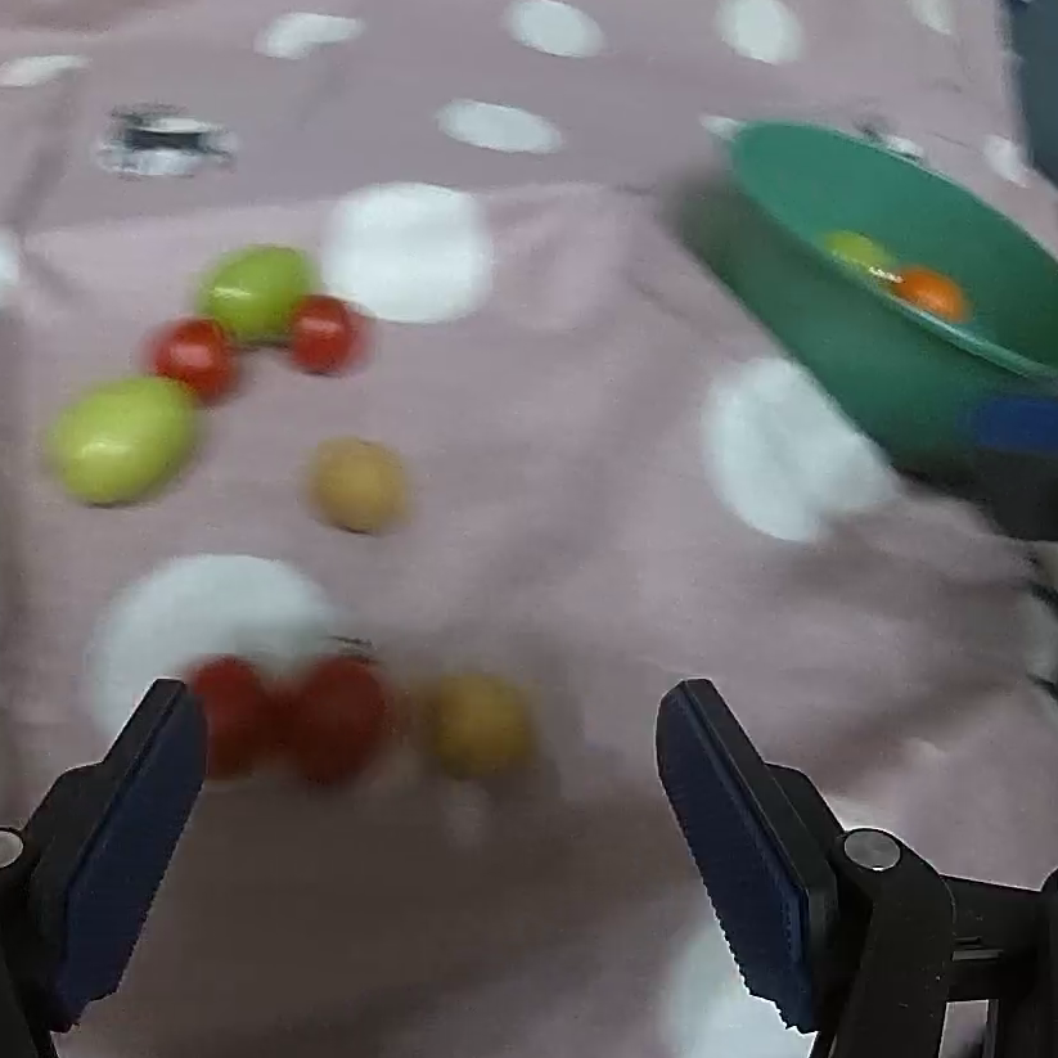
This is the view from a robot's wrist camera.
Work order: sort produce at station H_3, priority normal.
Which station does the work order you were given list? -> The work order lists station H_3.
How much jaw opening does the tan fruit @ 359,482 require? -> 3.1 centimetres
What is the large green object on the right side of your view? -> It is a green bowl.
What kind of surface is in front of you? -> A pinkish cloth with white spots.
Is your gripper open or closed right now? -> My gripper is open.
